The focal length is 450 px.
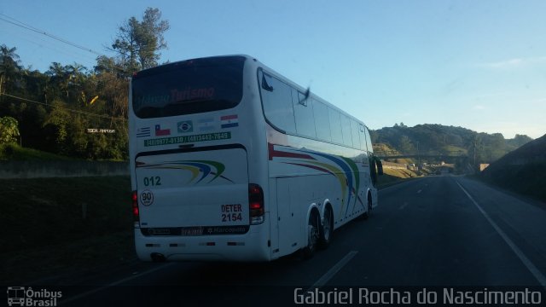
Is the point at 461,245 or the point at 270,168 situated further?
the point at 461,245

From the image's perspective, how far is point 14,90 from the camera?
61781mm

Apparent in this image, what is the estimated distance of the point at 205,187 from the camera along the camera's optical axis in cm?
761

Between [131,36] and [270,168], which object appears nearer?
[270,168]

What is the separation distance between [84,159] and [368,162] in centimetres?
3781

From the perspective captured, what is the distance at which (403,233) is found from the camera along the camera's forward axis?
1265 centimetres

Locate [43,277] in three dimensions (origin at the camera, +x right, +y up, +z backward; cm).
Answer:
(-436, -235, -859)

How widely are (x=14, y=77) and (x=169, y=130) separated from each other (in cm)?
7442

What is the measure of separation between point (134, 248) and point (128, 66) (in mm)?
43067

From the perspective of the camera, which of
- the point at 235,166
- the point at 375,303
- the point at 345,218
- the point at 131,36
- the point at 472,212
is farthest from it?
the point at 131,36

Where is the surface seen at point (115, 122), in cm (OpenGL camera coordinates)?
(-1717, 340, -4941)

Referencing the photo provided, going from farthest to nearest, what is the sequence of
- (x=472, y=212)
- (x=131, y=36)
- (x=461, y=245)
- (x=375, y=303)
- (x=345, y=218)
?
(x=131, y=36) → (x=472, y=212) → (x=345, y=218) → (x=461, y=245) → (x=375, y=303)

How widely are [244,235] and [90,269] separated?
3915 mm

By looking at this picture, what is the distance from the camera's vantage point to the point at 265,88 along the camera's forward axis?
8.01 metres

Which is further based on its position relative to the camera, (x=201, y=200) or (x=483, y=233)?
(x=483, y=233)

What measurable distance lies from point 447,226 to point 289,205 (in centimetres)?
770

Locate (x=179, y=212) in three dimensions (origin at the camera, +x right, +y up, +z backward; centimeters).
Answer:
(-159, -101, -773)

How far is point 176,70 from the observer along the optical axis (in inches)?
316

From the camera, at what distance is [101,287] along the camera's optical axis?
7.69 metres

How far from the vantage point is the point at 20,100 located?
51.9 m

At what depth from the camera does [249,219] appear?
7309 millimetres

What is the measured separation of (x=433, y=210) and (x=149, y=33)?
4126 centimetres

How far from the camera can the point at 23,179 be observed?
23000 mm
